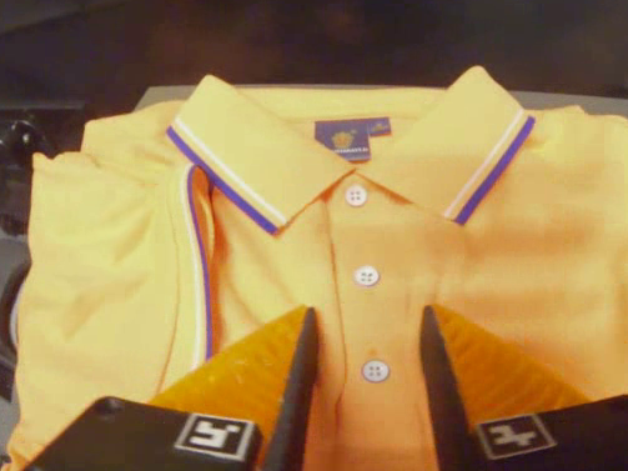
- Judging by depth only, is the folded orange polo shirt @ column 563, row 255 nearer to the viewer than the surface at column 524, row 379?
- no
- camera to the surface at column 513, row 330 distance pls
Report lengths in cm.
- 12.4 centimeters
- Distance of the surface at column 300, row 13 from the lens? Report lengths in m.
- 0.494 meters
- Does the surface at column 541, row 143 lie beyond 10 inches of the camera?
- no
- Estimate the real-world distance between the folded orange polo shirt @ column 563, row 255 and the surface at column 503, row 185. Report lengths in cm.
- 4.2 centimeters
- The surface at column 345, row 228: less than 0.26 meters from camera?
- yes
